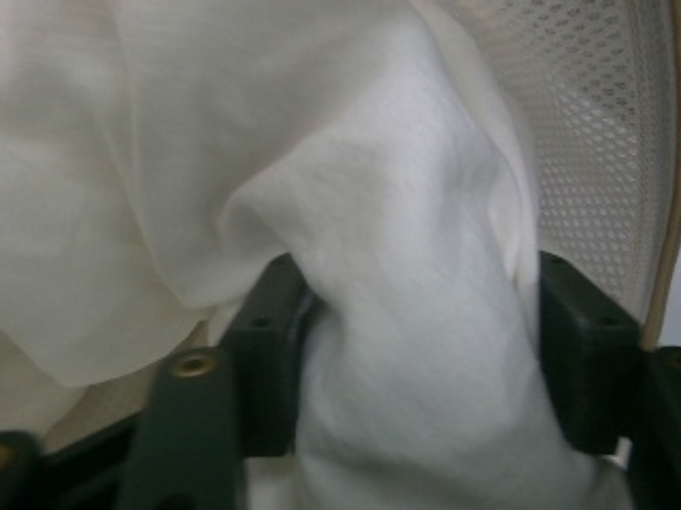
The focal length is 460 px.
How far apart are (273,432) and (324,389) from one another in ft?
0.036

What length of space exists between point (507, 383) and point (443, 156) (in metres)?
0.043

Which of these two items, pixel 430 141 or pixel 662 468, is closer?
pixel 662 468

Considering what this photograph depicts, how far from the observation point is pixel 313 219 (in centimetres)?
9.1

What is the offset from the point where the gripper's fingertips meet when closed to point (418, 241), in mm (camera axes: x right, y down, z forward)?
(-3, -10, -31)

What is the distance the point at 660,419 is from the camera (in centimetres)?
5.9

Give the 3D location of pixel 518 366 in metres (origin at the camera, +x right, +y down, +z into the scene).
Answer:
(0.030, 0.019, 0.077)

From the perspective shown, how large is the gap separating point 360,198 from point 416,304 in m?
0.022

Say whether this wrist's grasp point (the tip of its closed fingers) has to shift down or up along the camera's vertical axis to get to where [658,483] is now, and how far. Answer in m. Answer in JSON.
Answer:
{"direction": "down", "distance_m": 0.024}

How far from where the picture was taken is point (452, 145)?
0.289ft

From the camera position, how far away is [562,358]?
0.077 metres

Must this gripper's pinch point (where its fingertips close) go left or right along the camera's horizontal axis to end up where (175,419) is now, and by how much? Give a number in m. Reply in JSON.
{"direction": "left", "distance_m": 0.038}

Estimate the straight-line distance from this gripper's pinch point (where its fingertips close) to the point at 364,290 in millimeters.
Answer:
32

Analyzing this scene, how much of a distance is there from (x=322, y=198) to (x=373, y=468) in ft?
0.161

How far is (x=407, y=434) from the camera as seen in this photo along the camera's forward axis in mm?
74

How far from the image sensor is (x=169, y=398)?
0.211 feet

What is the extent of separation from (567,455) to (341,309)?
0.147 feet

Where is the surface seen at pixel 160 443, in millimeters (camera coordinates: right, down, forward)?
(-21, 22, 56)

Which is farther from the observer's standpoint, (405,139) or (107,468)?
(405,139)

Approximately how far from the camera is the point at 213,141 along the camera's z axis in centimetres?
11.6

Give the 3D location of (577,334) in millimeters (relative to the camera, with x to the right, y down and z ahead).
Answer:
(39, 13, 72)

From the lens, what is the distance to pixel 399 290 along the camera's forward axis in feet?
0.265

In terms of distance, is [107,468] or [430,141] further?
[430,141]

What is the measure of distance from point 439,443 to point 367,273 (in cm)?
3.1

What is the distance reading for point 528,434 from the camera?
0.073m
